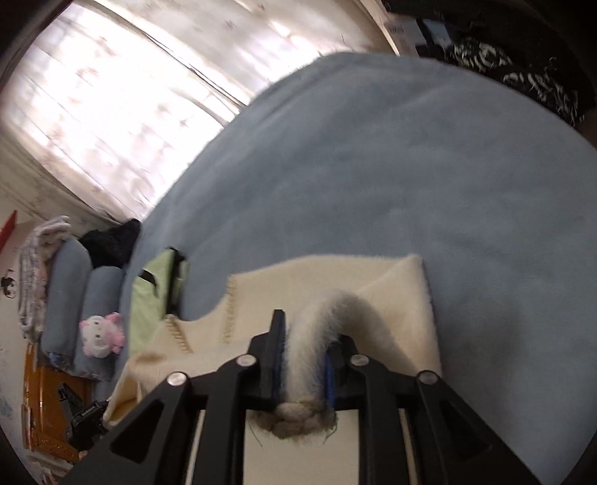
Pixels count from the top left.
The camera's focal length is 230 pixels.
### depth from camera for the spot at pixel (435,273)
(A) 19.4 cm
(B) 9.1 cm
A

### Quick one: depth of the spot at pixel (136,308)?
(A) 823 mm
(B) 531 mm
B

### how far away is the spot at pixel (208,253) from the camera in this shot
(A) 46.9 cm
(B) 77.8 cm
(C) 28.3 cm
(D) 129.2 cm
A

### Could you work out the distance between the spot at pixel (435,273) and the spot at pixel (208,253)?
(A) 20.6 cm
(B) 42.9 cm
B

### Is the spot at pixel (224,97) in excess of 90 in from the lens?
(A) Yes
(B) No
B

